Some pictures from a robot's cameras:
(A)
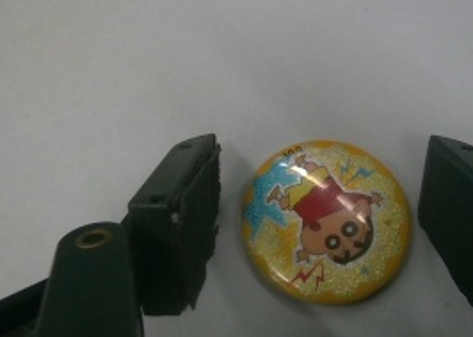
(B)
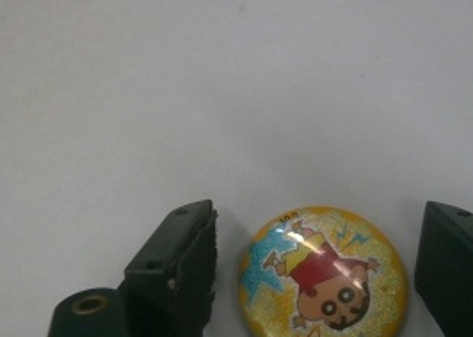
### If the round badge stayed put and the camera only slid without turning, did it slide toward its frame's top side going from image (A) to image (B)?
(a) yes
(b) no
(a)

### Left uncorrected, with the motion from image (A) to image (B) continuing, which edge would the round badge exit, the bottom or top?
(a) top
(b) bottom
(b)

